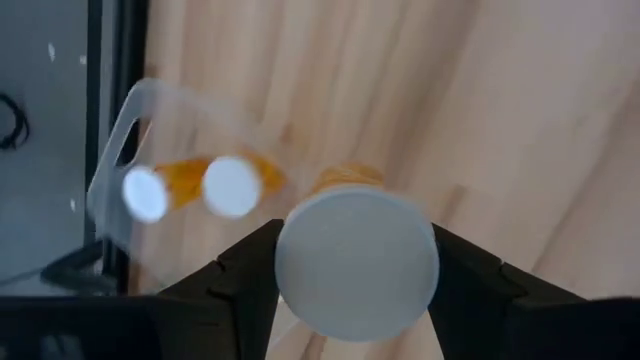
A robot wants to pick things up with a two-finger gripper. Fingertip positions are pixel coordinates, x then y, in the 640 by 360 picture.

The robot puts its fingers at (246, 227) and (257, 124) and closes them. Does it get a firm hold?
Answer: Yes

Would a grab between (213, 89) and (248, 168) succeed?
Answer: No

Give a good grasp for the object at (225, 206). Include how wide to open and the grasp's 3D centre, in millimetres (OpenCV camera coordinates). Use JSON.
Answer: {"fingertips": [[229, 140], [267, 215]], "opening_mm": 66, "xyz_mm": [-58, -4, 257]}

